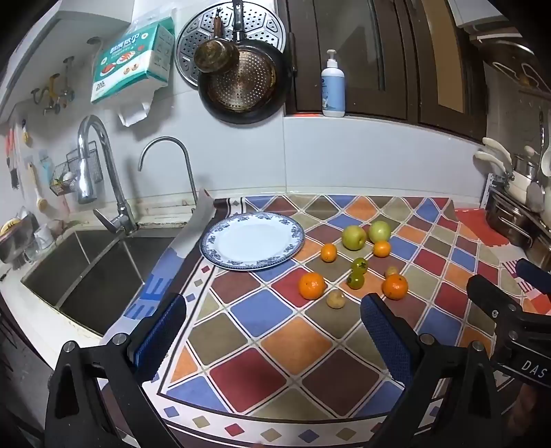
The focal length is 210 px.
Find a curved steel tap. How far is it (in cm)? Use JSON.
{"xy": [159, 139], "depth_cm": 37.6}
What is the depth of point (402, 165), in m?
0.488
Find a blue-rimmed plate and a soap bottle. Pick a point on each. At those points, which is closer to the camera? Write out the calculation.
Blue-rimmed plate: pixel (247, 241), depth ≈ 44.8 cm
Soap bottle: pixel (331, 77), depth ≈ 39.6 cm
Compare the depths: 39.6 < 44.8
Closer to the camera: soap bottle
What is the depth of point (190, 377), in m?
0.200
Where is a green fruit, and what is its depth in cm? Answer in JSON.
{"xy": [379, 231], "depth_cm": 38.9}
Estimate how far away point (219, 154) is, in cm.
52.9
